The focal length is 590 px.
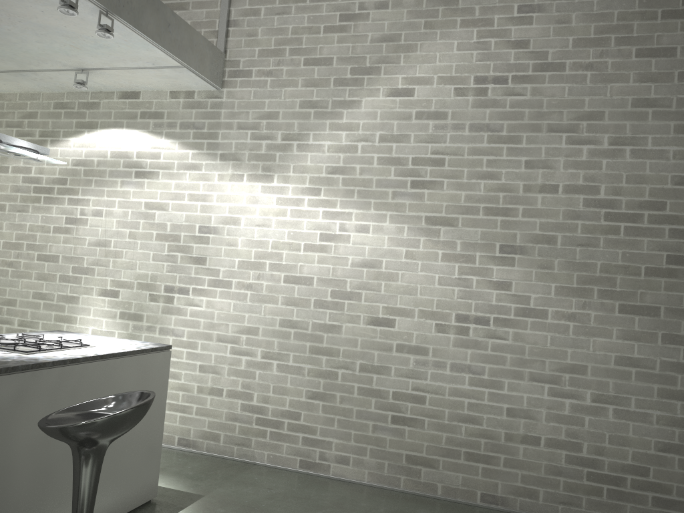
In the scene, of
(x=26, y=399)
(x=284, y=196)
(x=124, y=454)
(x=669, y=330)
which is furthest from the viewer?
(x=284, y=196)

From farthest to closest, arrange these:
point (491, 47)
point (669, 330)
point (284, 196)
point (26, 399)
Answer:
point (284, 196)
point (491, 47)
point (669, 330)
point (26, 399)

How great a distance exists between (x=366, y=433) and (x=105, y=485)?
187 centimetres

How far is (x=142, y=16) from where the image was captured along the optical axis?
12.8 ft

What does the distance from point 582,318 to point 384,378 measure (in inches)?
57.2

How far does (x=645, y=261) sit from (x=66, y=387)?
359 centimetres

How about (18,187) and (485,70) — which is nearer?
(485,70)

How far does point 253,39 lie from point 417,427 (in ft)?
11.0

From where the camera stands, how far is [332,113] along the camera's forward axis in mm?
4666

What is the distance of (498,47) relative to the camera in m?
4.33

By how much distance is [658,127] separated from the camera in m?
3.98

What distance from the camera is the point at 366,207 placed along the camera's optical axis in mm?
4532

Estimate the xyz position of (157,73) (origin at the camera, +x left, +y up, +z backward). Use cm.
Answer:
(146, 145, -470)

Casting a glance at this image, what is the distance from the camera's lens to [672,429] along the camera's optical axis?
3836 millimetres

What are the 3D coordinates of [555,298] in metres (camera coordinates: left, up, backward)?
(-1.48, -0.29, -4.10)

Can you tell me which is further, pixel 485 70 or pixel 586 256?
pixel 485 70

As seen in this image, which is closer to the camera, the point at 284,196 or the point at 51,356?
the point at 51,356

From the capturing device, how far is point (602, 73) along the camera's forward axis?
4110 mm

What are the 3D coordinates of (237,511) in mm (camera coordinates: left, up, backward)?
(649, -1587, -3679)

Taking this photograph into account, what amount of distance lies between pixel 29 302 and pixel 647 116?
5.29 meters

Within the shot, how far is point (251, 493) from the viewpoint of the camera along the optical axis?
158 inches

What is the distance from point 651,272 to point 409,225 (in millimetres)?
1660

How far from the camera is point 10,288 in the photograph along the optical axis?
546cm
